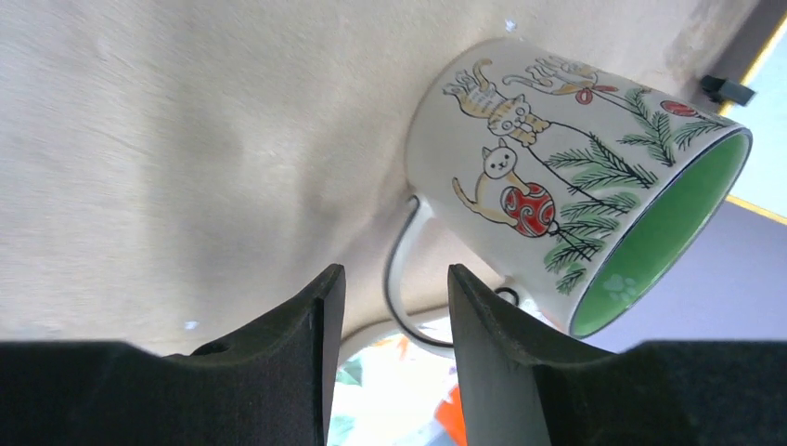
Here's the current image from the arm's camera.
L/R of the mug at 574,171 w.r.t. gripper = right
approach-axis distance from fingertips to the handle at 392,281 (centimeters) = 3.5
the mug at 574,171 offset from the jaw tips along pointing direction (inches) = 0.9
